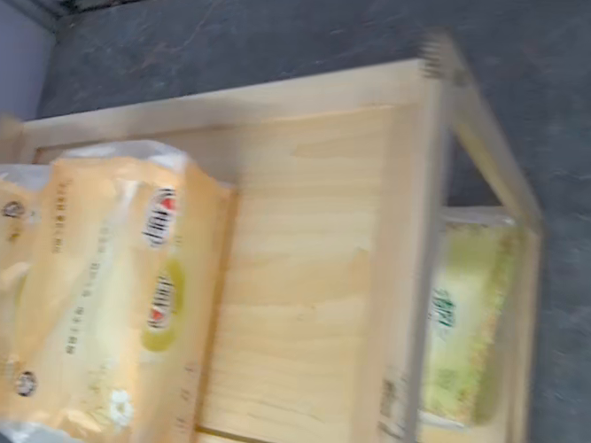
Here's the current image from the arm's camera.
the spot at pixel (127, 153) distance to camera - 29 centimetres
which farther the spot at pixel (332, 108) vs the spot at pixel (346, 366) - The spot at pixel (332, 108)
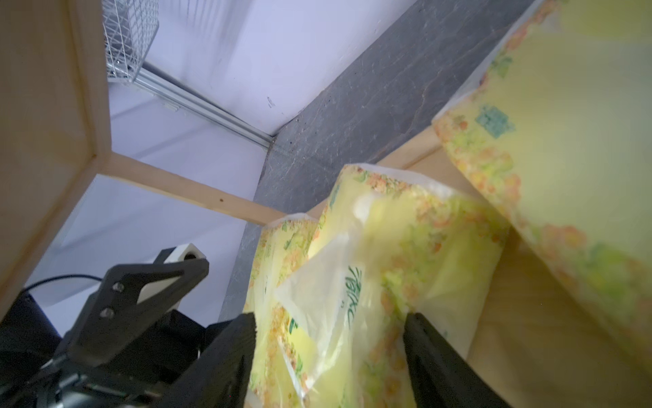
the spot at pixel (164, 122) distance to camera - 53 centimetres
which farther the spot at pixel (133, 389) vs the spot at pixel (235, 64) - The spot at pixel (235, 64)
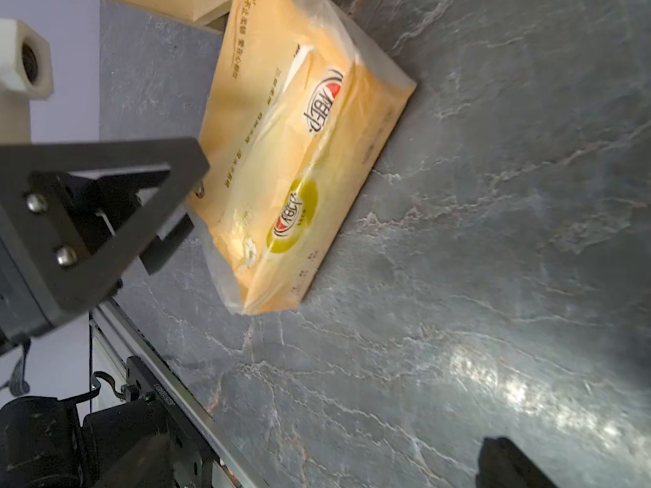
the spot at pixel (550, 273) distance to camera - 13 centimetres
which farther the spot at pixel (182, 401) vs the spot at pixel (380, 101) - The spot at pixel (182, 401)
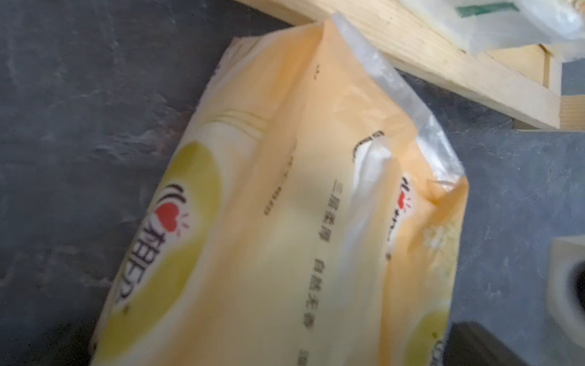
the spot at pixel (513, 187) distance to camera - 27 centimetres
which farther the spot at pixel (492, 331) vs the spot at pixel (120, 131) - The spot at pixel (492, 331)
